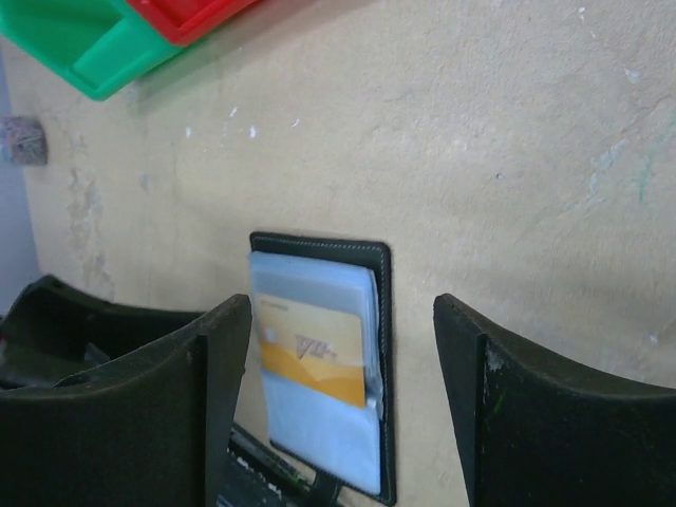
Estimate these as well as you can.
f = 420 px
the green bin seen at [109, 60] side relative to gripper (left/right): left
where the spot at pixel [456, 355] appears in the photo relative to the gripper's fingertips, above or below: below
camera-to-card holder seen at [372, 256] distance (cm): 21
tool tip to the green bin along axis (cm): 18
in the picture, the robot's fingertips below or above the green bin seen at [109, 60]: below
